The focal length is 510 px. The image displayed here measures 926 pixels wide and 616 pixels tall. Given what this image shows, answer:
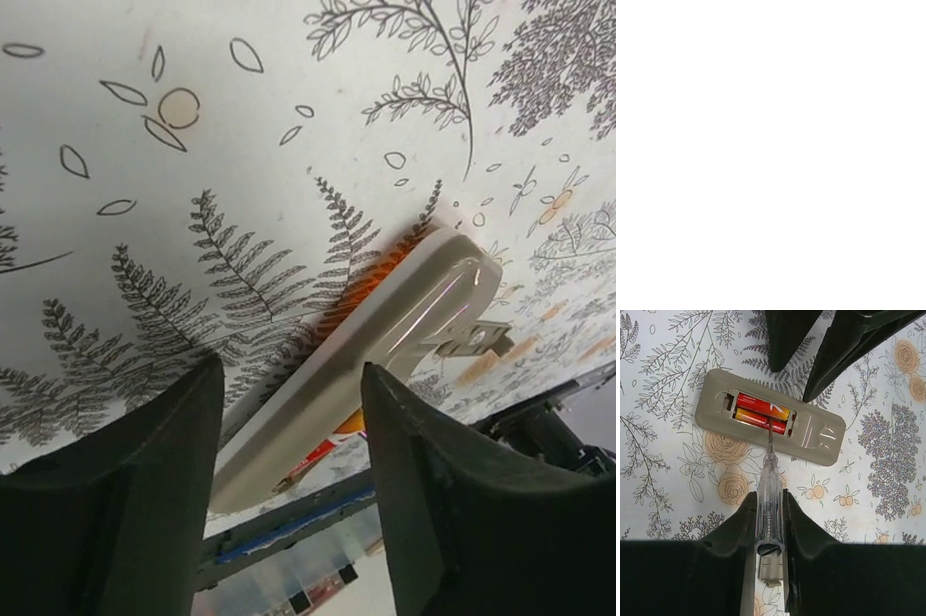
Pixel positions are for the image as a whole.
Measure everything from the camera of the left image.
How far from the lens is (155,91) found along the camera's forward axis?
7.9cm

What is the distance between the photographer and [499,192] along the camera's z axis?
165 mm

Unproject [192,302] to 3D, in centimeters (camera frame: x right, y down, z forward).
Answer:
(-2.8, -0.1, 12.2)

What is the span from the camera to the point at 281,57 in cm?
8.7

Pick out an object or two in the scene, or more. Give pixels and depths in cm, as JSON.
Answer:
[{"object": "remote", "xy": [345, 373], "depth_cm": 15.2}]

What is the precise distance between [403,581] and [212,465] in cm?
6.0

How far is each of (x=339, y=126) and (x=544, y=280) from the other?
7.51 inches

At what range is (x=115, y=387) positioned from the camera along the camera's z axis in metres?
0.131

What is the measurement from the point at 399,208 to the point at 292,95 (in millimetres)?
56

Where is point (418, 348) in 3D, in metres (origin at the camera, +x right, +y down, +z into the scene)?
(0.036, 0.013, 0.164)

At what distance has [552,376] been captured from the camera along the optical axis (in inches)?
19.65

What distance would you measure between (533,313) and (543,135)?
16.1 cm

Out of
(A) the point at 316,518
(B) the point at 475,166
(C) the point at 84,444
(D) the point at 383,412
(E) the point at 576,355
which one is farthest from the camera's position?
(E) the point at 576,355

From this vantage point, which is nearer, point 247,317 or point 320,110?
point 320,110

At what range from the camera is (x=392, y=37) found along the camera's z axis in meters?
0.096

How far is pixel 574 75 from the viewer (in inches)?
5.41

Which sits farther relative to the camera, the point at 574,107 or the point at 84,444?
the point at 574,107

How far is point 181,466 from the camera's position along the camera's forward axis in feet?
0.331
